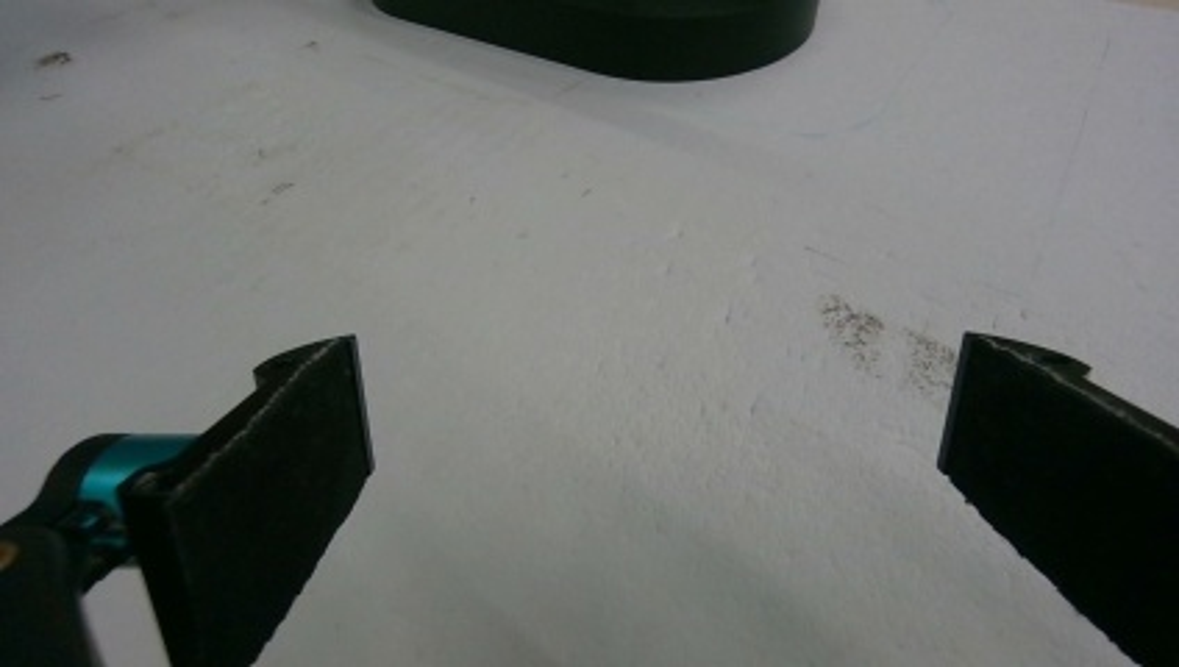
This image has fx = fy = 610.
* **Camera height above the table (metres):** 0.139
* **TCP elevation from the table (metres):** 0.050
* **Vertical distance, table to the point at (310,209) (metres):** 0.000
